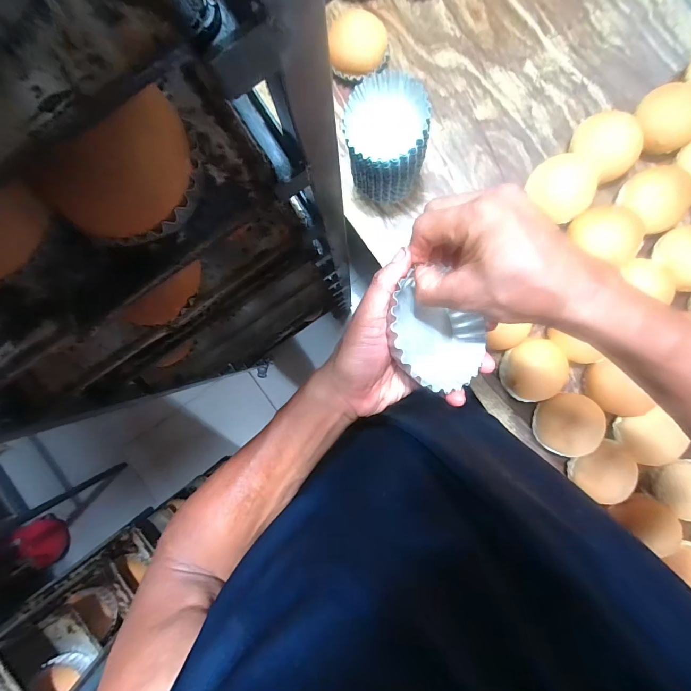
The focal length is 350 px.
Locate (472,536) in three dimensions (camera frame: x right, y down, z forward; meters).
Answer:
(0.082, 0.123, 0.225)

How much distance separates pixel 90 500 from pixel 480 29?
1.815 metres

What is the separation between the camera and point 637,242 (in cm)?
49.1

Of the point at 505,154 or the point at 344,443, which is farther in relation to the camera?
the point at 505,154

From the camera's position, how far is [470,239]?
0.218 metres

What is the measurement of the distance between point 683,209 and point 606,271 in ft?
1.443

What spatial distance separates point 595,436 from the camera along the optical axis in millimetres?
499

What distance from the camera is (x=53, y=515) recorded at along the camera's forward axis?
1.248 meters

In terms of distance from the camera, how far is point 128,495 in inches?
58.00

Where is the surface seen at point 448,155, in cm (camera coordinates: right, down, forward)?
(16.8, -30.8, 56.6)

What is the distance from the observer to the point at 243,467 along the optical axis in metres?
0.303

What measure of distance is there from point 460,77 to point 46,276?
62.4cm

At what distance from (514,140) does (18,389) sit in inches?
28.33

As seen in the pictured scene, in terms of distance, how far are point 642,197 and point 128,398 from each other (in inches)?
30.85

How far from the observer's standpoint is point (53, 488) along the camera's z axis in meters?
1.328

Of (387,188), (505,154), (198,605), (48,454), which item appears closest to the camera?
(198,605)

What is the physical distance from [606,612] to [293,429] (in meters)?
0.218

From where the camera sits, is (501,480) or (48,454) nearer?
(501,480)

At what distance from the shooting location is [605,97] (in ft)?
1.767

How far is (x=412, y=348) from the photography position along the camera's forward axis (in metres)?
0.287

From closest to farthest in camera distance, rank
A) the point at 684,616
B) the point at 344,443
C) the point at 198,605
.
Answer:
the point at 684,616, the point at 198,605, the point at 344,443

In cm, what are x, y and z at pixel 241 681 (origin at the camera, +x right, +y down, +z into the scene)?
(-5.4, 17.3, 18.0)

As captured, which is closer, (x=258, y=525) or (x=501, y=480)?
(x=501, y=480)
